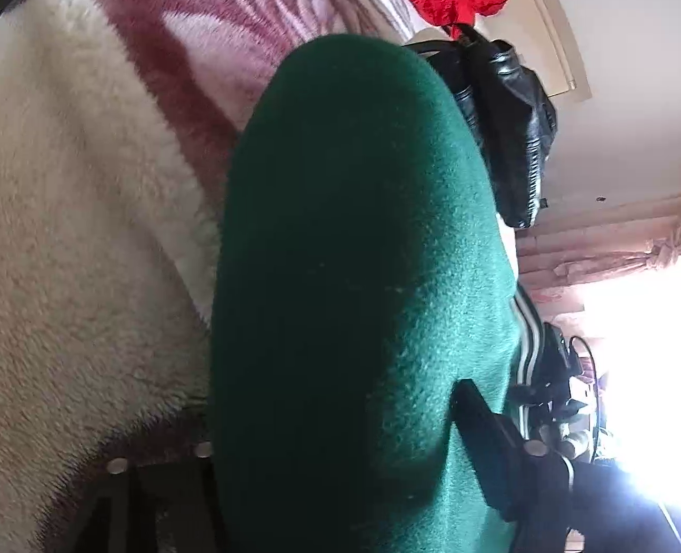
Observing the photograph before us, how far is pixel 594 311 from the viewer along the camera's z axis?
3.925 ft

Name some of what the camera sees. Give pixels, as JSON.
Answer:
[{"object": "blanket", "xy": [50, 268]}]

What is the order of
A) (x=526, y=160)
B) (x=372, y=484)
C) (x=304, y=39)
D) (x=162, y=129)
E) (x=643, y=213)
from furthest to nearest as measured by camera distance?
(x=643, y=213)
(x=526, y=160)
(x=304, y=39)
(x=162, y=129)
(x=372, y=484)

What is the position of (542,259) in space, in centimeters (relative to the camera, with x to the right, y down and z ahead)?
(105.9, -10.8, 147.5)

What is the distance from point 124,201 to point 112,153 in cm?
2.0

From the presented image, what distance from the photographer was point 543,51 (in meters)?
1.02

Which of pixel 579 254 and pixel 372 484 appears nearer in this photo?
pixel 372 484

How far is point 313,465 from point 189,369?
0.07 m

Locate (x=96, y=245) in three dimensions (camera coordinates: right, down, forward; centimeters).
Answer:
(-8.4, -1.2, 8.8)

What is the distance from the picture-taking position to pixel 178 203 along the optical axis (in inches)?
4.59

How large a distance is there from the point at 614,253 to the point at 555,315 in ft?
1.58

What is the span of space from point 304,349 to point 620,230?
6.398ft

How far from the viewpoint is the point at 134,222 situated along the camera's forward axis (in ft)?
0.33

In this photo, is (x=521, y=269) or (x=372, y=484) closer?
(x=372, y=484)

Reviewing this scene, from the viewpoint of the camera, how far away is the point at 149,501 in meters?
0.06

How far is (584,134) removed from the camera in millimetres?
1312

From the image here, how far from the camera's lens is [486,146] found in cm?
32.6

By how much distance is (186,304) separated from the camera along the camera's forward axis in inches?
4.52
